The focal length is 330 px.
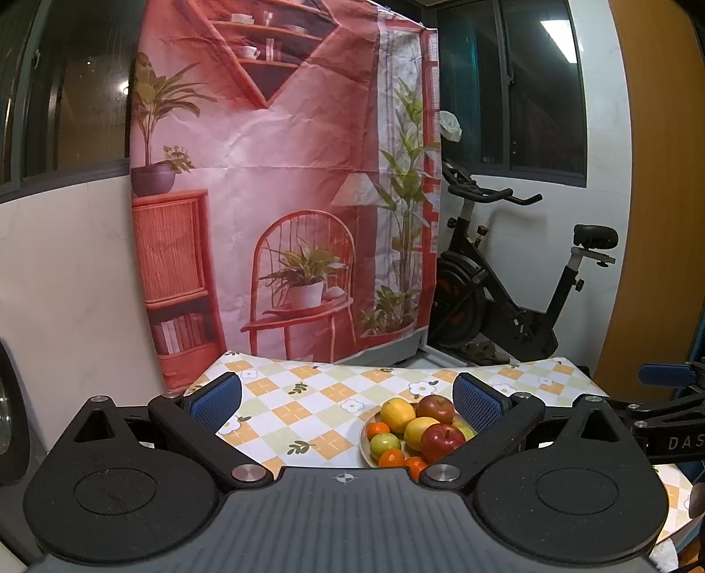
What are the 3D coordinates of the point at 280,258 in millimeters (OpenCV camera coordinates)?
(-205, -124, 1030)

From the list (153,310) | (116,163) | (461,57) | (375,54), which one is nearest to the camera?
(153,310)

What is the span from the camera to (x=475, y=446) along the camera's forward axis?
0.068m

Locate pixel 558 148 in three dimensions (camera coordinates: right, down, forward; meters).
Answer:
(1.091, -0.768, 1.302)

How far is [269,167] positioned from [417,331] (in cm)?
104.5

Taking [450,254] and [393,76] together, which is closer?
[393,76]

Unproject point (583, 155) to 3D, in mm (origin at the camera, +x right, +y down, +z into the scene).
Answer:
(1160, -696, 1183)

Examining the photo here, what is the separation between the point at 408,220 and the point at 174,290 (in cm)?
96.1

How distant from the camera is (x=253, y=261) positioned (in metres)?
0.970

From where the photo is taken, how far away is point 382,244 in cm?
129.8

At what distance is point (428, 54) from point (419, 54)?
2.17 inches

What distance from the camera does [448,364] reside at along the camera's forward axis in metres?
1.578

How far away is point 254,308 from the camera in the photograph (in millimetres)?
1017

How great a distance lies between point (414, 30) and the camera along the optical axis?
1.086 m

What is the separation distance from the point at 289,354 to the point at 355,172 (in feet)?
2.264

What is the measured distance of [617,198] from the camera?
1051mm

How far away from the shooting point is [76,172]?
79.3 centimetres

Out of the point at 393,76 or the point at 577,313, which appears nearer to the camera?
the point at 393,76

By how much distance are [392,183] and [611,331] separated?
0.970m

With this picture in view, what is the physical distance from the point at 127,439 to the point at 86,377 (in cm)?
129.1

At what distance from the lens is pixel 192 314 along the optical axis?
88.0cm

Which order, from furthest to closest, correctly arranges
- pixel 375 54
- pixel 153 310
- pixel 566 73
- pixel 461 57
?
1. pixel 461 57
2. pixel 566 73
3. pixel 375 54
4. pixel 153 310

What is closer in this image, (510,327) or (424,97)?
(424,97)
